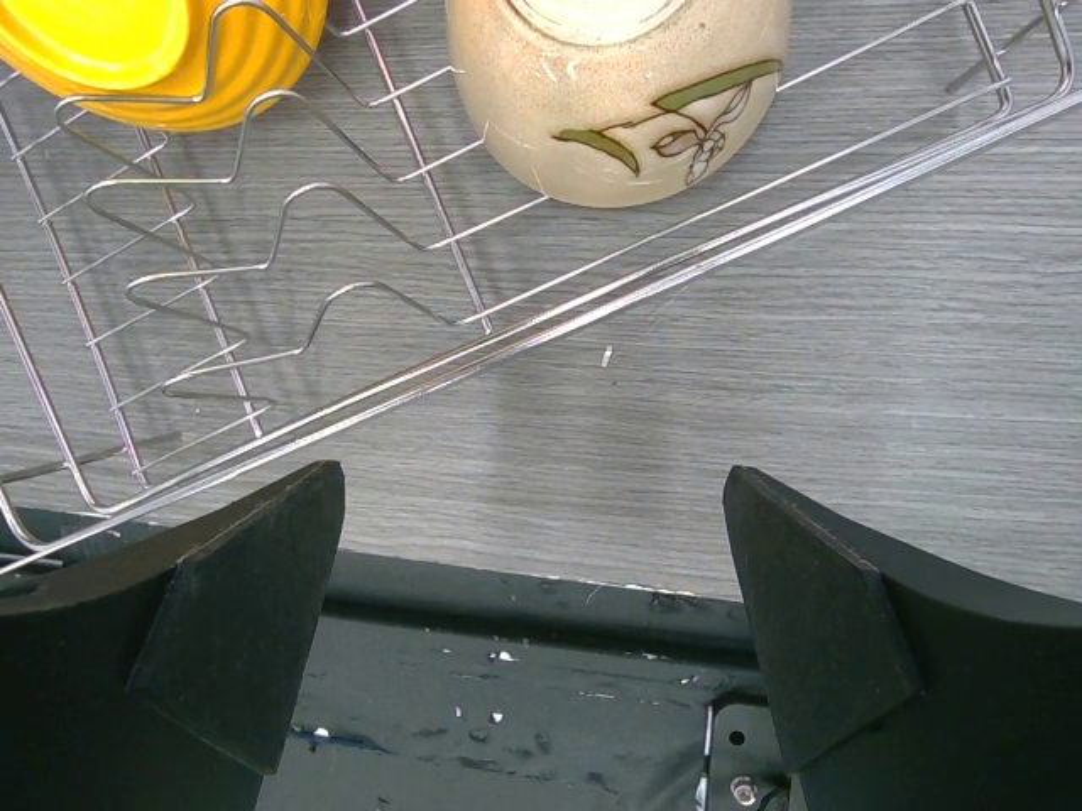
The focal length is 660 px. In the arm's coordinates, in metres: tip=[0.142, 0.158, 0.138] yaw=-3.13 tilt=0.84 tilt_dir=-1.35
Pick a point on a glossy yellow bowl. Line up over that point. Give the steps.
Glossy yellow bowl: at (114, 49)
Going straight down, the gripper lands at: (605, 433)
Error right in the image ≈ -0.139 m
Error up in the image ≈ 0.122 m
Image right, in the arm's axes = (cos(yaw), sin(yaw)) = (cos(-3.13), sin(-3.13)) = (-1.000, -0.012)
Image up, in the arm's axes = (-sin(yaw), cos(yaw)) = (0.012, -1.000)
Move = error right * image right + error up * image up = -0.139 * (-1.000, -0.012) + 0.122 * (0.012, -1.000) = (0.140, -0.120) m
New position = tip + move = (0.142, 0.158) + (0.140, -0.120) = (0.282, 0.038) m
Distance to move = sqrt(0.140^2 + (-0.120)^2) = 0.184 m
Lined up to begin with (within 0.02 m)? 0.184 >= 0.02, so no
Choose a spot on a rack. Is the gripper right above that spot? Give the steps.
Rack: at (242, 435)
Going straight down, the gripper lands at: (605, 433)
Error right in the image ≈ -0.168 m
Error up in the image ≈ -0.006 m
Image right, in the arm's axes = (cos(yaw), sin(yaw)) = (cos(-3.13), sin(-3.13)) = (-1.000, -0.012)
Image up, in the arm's axes = (-sin(yaw), cos(yaw)) = (0.012, -1.000)
Move = error right * image right + error up * image up = -0.168 * (-1.000, -0.012) + (-0.006) * (0.012, -1.000) = (0.168, 0.008) m
New position = tip + move = (0.142, 0.158) + (0.168, 0.008) = (0.310, 0.166) m
Distance to move = sqrt(0.168^2 + 0.008^2) = 0.168 m
Lined up (within 0.02 m)? 0.168 >= 0.02, so no
